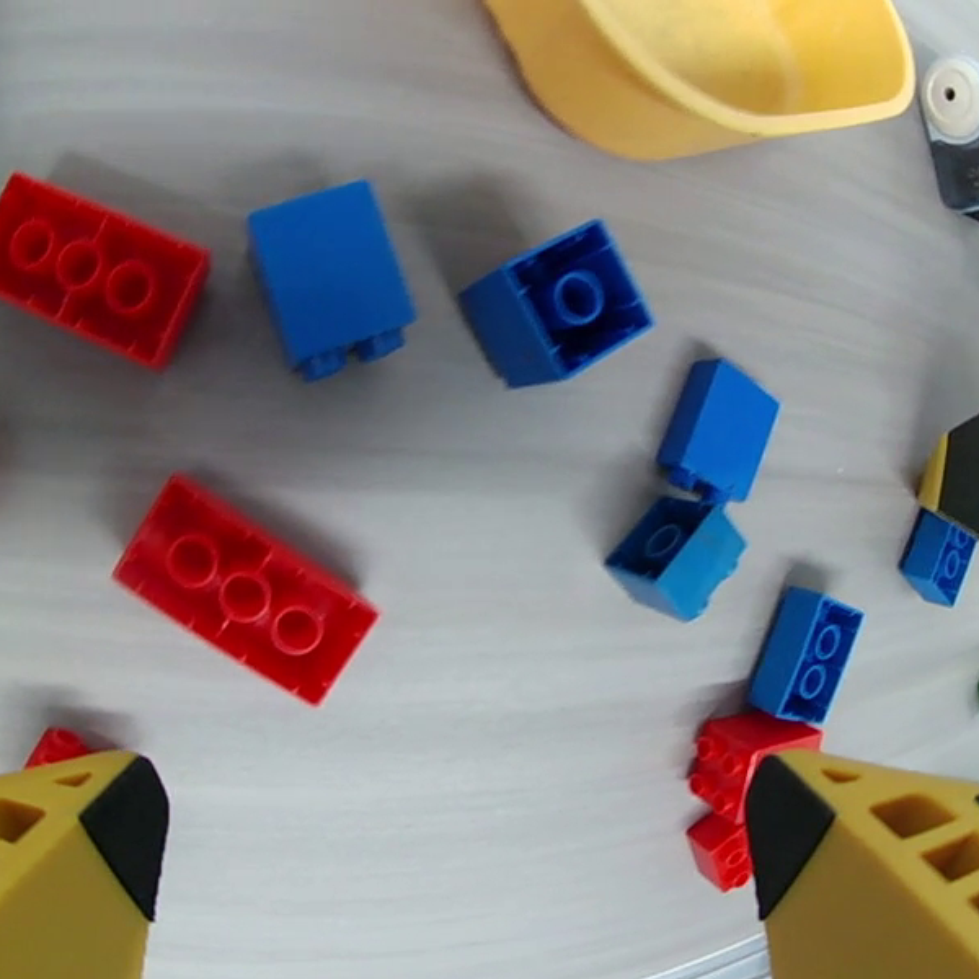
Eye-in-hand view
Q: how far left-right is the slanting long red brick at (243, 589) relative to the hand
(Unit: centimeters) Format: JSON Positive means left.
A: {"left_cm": 5.1}
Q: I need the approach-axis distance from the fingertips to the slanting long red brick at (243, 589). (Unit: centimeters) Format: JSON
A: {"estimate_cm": 7.9}
